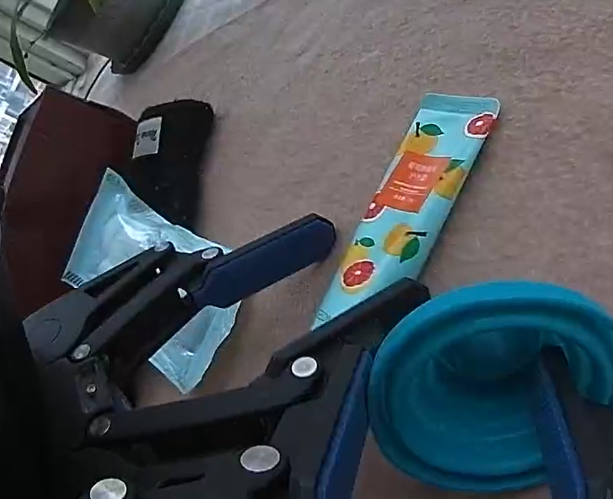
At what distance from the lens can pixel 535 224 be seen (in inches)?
5.64

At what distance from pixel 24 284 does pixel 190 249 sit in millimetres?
159

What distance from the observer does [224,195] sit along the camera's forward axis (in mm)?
284

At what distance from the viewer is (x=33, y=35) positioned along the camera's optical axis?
72.5cm

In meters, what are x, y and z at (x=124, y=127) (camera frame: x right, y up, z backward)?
(-0.139, 0.085, -0.363)

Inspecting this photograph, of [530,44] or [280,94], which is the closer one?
[530,44]

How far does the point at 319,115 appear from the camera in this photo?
0.24m

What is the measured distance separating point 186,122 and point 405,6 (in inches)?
5.89

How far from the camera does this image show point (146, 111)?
33.0cm

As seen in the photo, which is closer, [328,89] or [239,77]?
[328,89]

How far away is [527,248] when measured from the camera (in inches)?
5.65

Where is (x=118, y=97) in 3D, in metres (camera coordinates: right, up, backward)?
(-0.221, 0.163, -0.547)

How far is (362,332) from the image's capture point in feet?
0.47

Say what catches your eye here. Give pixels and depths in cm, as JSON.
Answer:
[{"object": "hand-cream tube", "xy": [413, 196], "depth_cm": 17.3}]

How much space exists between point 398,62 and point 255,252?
10.0 centimetres

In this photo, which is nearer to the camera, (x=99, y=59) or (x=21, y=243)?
(x=21, y=243)

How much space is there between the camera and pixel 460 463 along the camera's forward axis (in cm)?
12.1

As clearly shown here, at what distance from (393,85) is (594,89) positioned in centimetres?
8.9
